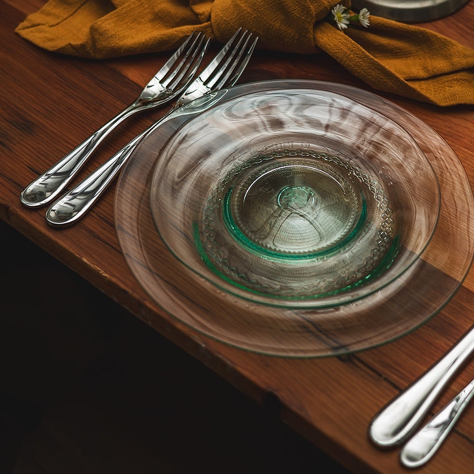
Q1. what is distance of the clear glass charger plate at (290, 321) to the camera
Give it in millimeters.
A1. The clear glass charger plate at (290, 321) has a depth from the camera of 765 mm.

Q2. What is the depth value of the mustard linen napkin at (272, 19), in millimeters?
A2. Along the camera's viewing axis, the mustard linen napkin at (272, 19) is 934 mm out.

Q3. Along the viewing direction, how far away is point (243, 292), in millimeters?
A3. Relative to the camera, point (243, 292) sits at a depth of 770 mm.

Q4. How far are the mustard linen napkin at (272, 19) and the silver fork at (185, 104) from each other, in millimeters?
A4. Taking depth into account, the mustard linen napkin at (272, 19) and the silver fork at (185, 104) are 108 mm apart.

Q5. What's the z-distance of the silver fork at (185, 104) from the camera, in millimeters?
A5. Seen from the camera, the silver fork at (185, 104) lies at a depth of 904 mm.

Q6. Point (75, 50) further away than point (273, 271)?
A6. yes

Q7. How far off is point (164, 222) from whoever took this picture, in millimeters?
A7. As far as I can tell, point (164, 222) is 803 mm from the camera.

